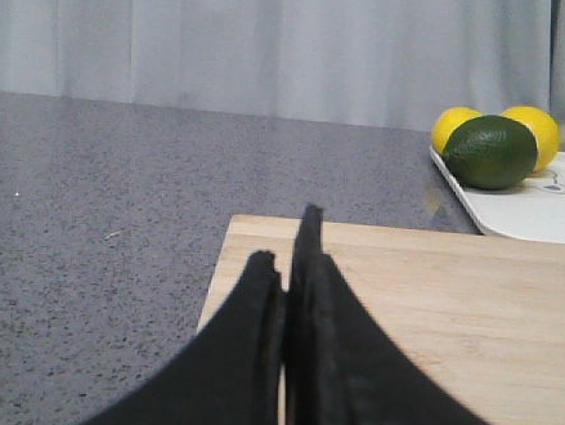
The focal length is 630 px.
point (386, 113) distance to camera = 78.3 cm.
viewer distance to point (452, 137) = 56.1 cm.
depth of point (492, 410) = 25.7 cm.
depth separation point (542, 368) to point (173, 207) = 18.8 cm.
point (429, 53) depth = 75.3 cm.
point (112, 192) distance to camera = 49.2 cm.
